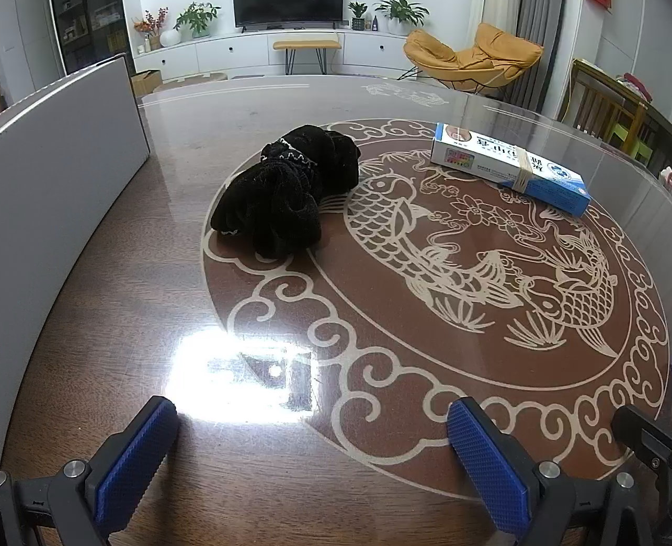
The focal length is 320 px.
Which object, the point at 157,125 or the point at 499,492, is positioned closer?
the point at 499,492

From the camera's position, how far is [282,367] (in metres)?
0.14

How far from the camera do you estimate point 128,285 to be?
0.532 ft

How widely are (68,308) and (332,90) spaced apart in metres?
0.41

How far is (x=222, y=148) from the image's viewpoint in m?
0.27

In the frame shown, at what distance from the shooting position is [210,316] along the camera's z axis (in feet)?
0.49

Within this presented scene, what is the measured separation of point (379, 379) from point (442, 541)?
0.08 metres

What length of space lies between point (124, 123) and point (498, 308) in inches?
12.01

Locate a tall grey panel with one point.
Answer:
(5,217)

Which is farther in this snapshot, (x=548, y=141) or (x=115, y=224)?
(x=548, y=141)

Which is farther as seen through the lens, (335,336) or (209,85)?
(209,85)

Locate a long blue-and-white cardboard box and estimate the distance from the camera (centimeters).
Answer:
(510,168), 23.6 centimeters

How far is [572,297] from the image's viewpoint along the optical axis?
17.4 cm

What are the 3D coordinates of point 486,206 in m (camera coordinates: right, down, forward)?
(0.117, -0.053, 0.228)

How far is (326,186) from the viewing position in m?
0.21

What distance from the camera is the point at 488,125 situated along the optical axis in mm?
373

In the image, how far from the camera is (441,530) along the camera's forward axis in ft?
0.30

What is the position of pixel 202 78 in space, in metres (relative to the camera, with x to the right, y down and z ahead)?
(-1.066, -1.670, 2.182)

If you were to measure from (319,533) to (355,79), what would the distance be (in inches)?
21.75
